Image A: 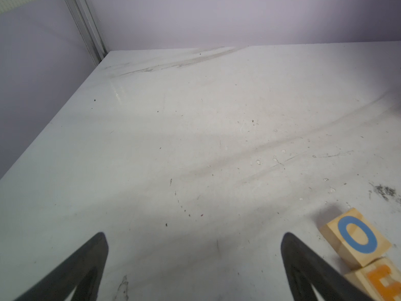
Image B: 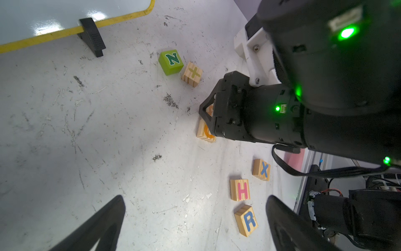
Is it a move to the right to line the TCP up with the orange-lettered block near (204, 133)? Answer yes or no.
Yes

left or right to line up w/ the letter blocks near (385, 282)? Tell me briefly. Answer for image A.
To center on the letter blocks near (385, 282), the arm must translate right.

